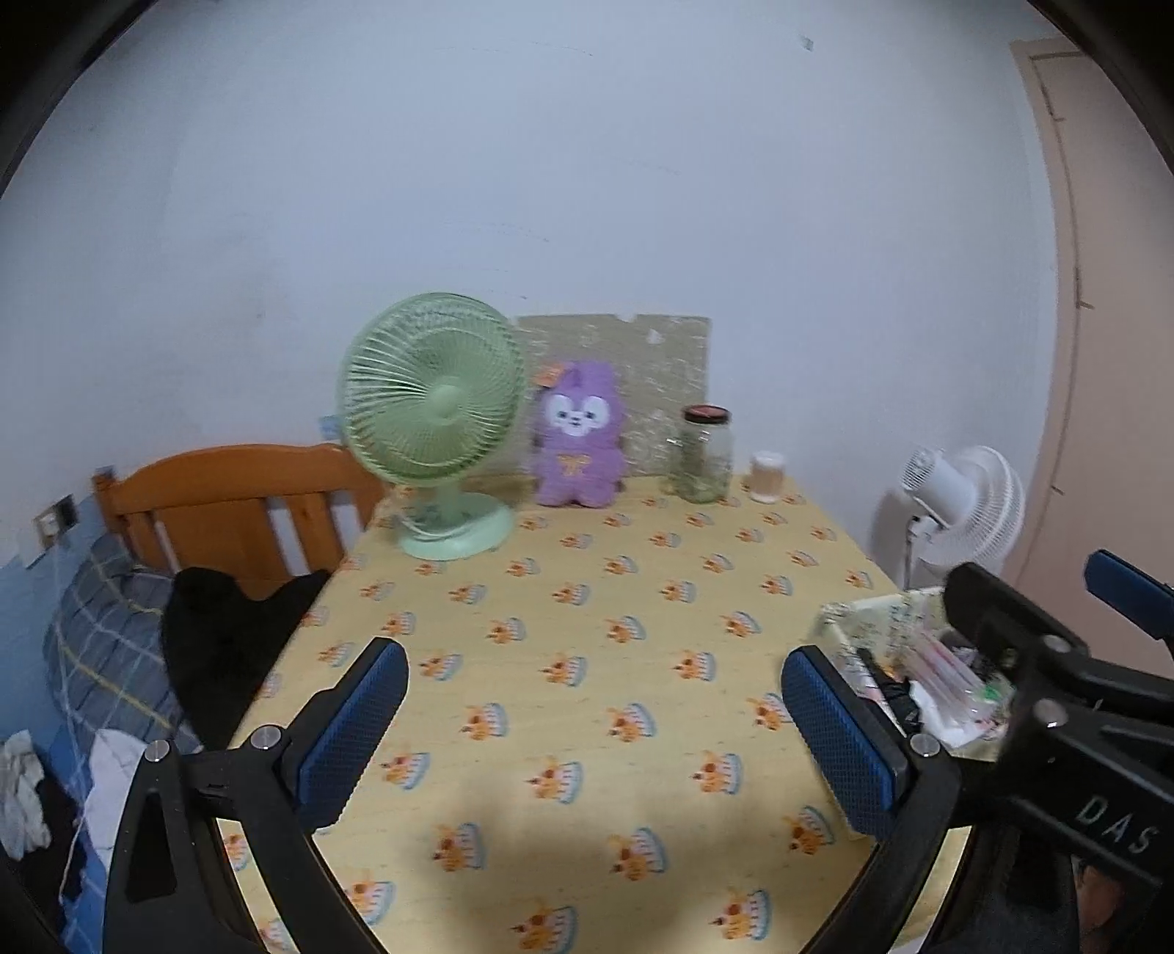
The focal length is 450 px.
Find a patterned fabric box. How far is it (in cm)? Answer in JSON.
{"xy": [872, 617], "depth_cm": 30.1}
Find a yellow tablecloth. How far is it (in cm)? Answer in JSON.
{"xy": [587, 624], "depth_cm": 45.0}
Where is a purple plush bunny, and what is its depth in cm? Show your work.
Location: (577, 445)
Edge pixels: (579, 506), (584, 361)
Size in the image = sqrt((584 - 579)^2 + (506 - 361)^2) = 145 px
Real size ≈ 22.8 cm
Distance from the camera = focal length * real size / size in the image = 450 * 22.8 / 145 = 70.8 cm
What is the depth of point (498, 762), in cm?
30.2
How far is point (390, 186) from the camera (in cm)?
53.6
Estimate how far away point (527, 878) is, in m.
0.215
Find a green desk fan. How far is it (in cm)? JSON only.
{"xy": [433, 434], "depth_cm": 45.2}
